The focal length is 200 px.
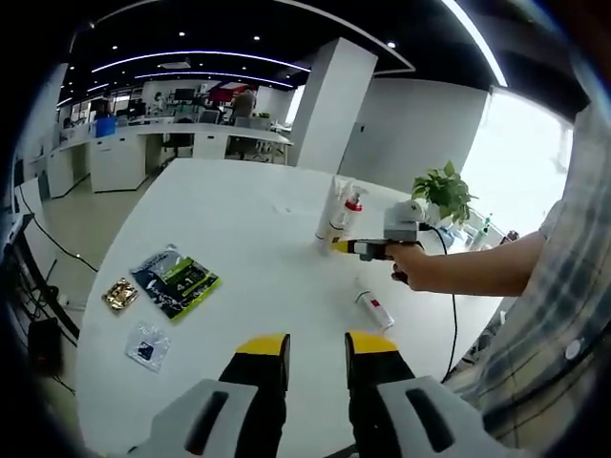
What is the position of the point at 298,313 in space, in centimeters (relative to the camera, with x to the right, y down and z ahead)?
(-2.7, 11.7, 31.7)

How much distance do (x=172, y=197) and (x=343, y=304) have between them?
565mm

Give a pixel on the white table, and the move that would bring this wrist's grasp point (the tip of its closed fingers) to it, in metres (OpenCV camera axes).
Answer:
(253,225), offset (-0.152, -0.092, 0.368)

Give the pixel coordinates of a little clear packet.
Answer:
(148,343)

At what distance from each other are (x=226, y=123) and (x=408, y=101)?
10.938 feet

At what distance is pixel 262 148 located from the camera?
3.462 meters

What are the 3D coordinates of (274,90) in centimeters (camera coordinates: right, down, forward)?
(-125.3, -472.9, 489.1)

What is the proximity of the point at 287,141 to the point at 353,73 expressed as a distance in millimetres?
1428

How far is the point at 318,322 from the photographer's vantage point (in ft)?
1.026

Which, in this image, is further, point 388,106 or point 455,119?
point 388,106

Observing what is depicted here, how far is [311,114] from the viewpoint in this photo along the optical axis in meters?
2.345

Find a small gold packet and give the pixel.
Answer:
(121,294)

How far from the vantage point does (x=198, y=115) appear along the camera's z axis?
285.2 centimetres

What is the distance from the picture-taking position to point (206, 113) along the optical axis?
295.7 centimetres

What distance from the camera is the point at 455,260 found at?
0.860 feet

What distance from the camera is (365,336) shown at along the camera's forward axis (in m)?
0.099

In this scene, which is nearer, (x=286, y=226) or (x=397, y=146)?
(x=286, y=226)

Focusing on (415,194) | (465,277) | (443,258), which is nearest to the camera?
(465,277)

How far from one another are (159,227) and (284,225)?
329mm

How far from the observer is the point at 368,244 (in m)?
0.362
